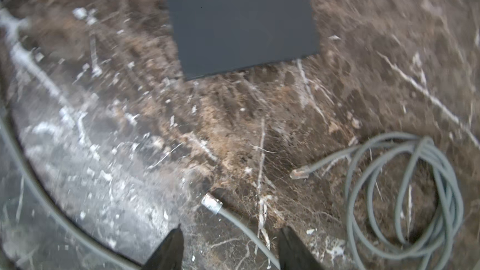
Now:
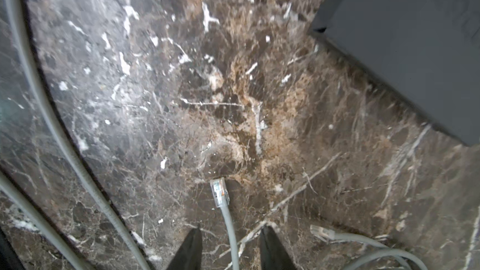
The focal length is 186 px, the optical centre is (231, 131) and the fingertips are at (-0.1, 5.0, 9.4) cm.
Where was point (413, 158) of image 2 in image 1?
[311, 81]
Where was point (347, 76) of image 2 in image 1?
[225, 80]
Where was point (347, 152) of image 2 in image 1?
[267, 113]
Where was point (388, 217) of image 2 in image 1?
[341, 125]
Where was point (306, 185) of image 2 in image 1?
[263, 153]
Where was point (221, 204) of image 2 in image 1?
[219, 211]
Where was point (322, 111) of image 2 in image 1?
[229, 106]
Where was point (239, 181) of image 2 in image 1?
[219, 186]
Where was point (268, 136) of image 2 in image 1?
[212, 145]
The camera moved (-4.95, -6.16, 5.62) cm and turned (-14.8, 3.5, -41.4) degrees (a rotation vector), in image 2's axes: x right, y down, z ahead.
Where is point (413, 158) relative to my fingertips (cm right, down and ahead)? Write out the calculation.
In image 1: (311, 81)
Lens distortion: small
Without the rotation = (311, 81) rotated by (14.8, -3.5, 41.4) degrees = (333, 98)
Parallax in x = 333 − 413 = -80 px
Pixels from centre = 333 − 231 = 102 px
Depth = (focal length × move right − pixels from centre × move ahead) / parallax = (186 × (-4.95) − 102 × 5.62) / (-80) = (-920.7 − 573.24) / (-80) = -1493.94 / (-80) = 18.7 cm
Right of the camera ≈ 18.5 cm
Down from the camera ≈ 2.5 cm
From the fingertips = (right, down, depth) − fingertips = (18.5, 2.5, 18.7) − (-0.1, 5.0, 9.4) = (18.6, -2.5, 9.3) cm
Between the fingers? no
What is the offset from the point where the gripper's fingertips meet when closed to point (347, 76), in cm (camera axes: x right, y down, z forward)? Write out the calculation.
In image 1: (225, 80)
Lens distortion: small
Without the rotation = (225, 80) rotated by (14.8, -3.5, 41.4) degrees = (270, 34)
Parallax in x = 270 − 347 = -77 px
Pixels from centre = 270 − 231 = 39 px
Depth = (focal length × move right − pixels from centre × move ahead) / parallax = (186 × (-4.95) − 39 × 5.62) / (-77) = (-920.7 − 219.18) / (-77) = -1139.88 / (-77) = 14.8 cm
Right of the camera ≈ 9.3 cm
Down from the camera ≈ -4.1 cm
From the fingertips = (right, down, depth) − fingertips = (9.3, -4.1, 14.8) − (-0.1, 5.0, 9.4) = (9.4, -9.1, 5.4) cm
Between the fingers? no
